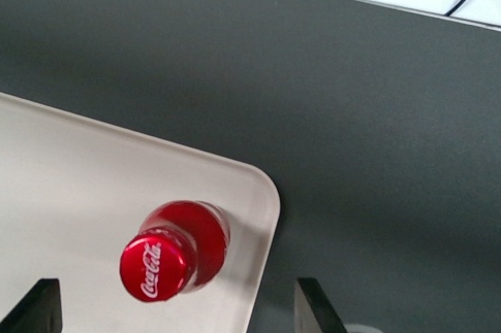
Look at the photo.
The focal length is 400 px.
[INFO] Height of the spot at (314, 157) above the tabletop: 0 millimeters
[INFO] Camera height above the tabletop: 337 millimeters
